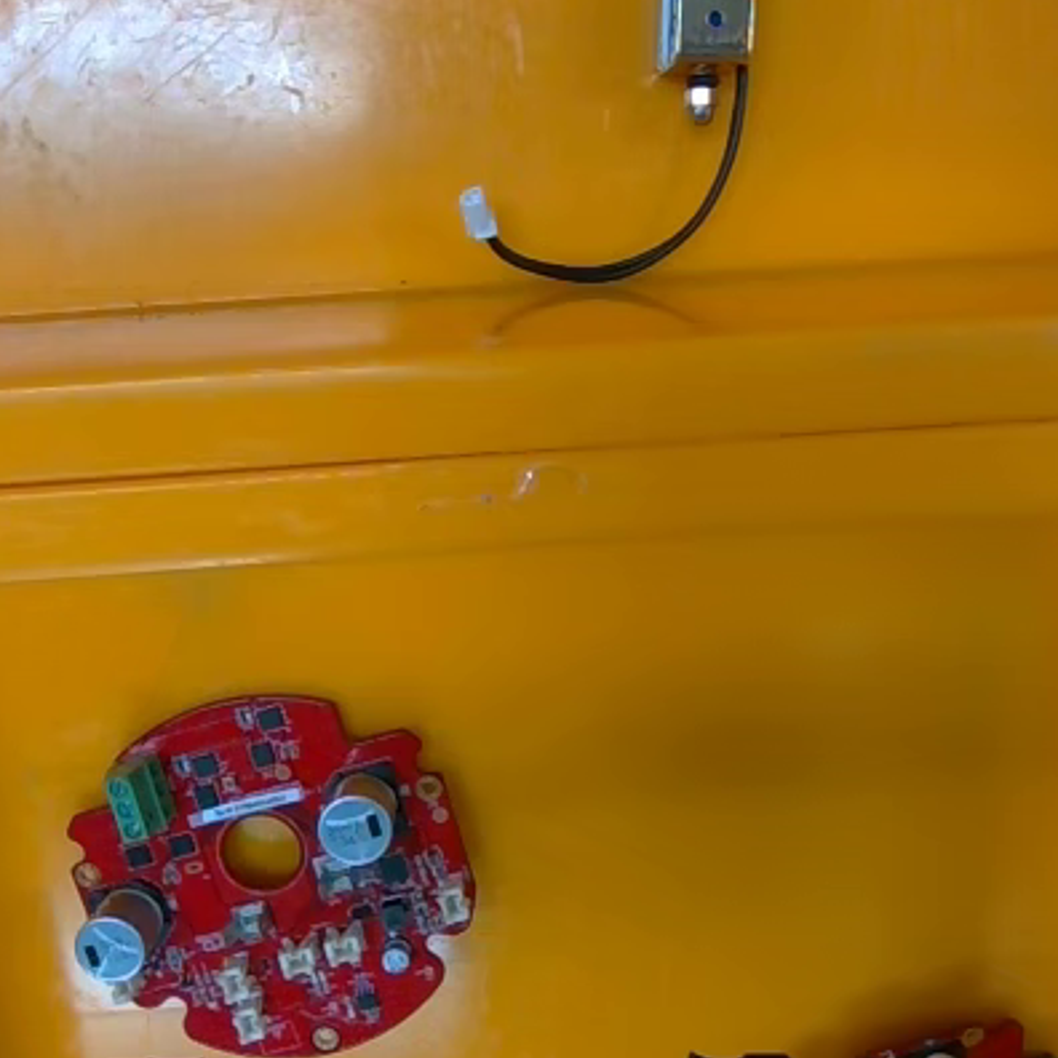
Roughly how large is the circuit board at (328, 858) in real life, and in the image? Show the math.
Physical span ≈ 7.4 cm
Opposite edges: (157, 917), (453, 816)
Apparent span = sqrt((453 - 157)^2 + (917 - 816)^2) = 313 px
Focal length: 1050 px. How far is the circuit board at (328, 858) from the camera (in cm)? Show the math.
Depth = focal length * physical span / apparent span = 1050 * 7.4 / 313 = 24.8 cm
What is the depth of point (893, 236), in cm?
20.8
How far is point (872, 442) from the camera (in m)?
0.157
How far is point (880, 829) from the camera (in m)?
0.253
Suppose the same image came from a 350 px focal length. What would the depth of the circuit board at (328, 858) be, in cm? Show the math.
Depth = focal length * physical span / apparent span = 350 * 7.4 / 313 = 8.3 cm
